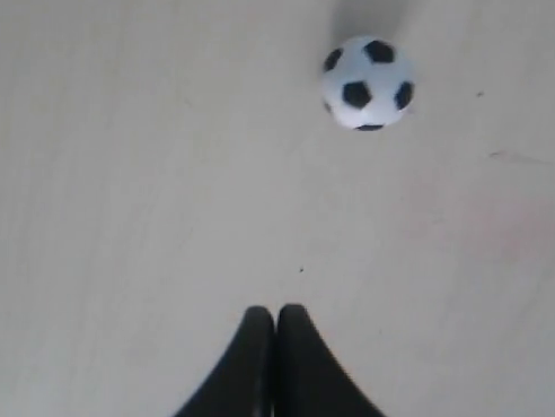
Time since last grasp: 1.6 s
What's the distance between the ball seen at 368,83 and the surface at 547,198, in cm? Return JSON.
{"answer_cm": 14}
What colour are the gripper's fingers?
They are black.
The surface at 411,155 from the surface at 271,51, distance, in cm? Return JSON.
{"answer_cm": 8}
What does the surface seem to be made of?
It looks like a smooth, hard material, perhaps painted wood or laminate, but it's hard to tell.
Is the surface at 358,324 or the surface at 29,129 the nearer one? Return JSON.
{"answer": "surface at 29,129"}
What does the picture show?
A small black and white soccer ball rests on a pale, lightly marked surface, with the dark tips of a gripper at the bottom edge.
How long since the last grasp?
1.6 s
Please report the distance between the lens and the ball seen at 368,83. In cm, please. Return JSON.
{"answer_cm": 19}
